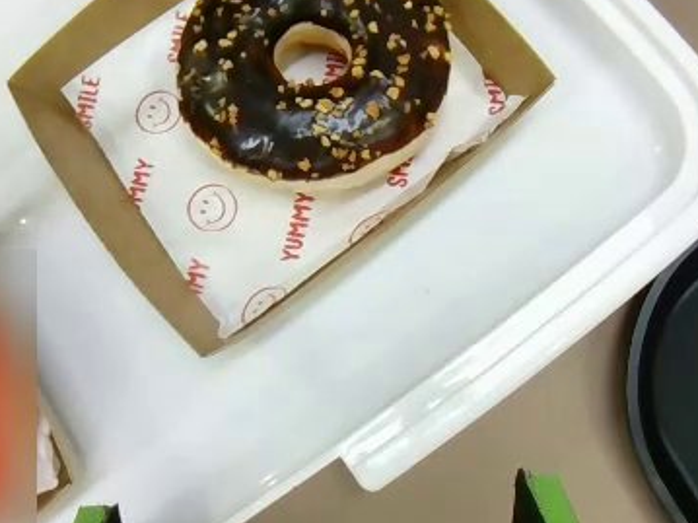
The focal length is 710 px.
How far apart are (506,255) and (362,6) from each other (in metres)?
0.094

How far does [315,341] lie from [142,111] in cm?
10.7

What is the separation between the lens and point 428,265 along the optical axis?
236mm

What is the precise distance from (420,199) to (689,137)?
9.6 cm

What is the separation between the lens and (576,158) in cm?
23.5

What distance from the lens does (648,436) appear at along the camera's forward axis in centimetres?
21.8

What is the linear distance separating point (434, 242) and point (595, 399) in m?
0.077

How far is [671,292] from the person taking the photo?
0.228m

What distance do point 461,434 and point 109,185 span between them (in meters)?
0.150

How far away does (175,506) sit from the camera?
0.225 m

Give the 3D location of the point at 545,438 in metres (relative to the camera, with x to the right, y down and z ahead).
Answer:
(0.067, 0.059, 0.228)

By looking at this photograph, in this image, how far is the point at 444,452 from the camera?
0.754 feet

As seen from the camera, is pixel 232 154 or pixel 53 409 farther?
pixel 53 409

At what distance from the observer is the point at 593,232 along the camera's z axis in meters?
0.229

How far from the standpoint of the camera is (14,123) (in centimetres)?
26.3

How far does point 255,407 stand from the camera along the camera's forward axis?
231 mm

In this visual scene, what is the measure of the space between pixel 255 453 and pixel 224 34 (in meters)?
0.139

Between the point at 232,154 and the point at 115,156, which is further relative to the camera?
the point at 115,156

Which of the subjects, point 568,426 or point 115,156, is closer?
point 568,426

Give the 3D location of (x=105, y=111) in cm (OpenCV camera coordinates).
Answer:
(-9.1, -5.8, 25.3)

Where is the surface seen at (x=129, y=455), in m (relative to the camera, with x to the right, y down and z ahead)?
(-0.076, 0.068, 0.232)
